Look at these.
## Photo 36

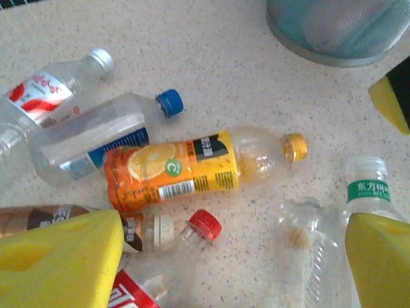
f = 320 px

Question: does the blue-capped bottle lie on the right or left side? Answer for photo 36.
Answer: left

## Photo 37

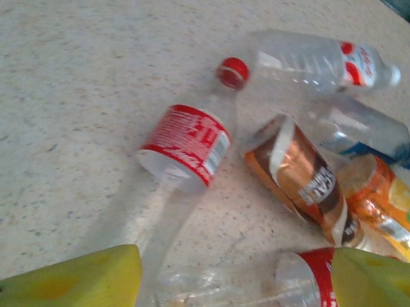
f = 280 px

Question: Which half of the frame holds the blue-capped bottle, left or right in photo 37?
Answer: right

